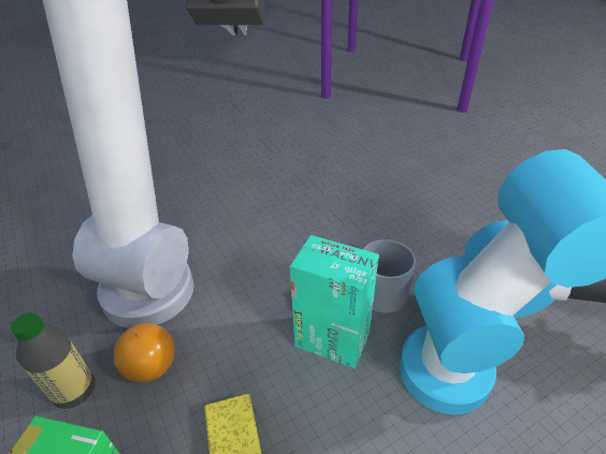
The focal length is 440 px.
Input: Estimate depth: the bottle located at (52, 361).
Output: 523 mm
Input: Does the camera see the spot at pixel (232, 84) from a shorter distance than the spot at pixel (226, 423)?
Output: No
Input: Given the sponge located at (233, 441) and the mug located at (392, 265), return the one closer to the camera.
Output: The sponge
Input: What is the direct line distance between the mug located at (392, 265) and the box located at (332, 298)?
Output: 219 mm
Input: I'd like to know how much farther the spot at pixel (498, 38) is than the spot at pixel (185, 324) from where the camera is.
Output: 944 mm
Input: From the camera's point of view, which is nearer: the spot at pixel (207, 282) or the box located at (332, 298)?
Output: The box located at (332, 298)
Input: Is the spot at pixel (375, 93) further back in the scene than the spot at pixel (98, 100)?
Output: Yes
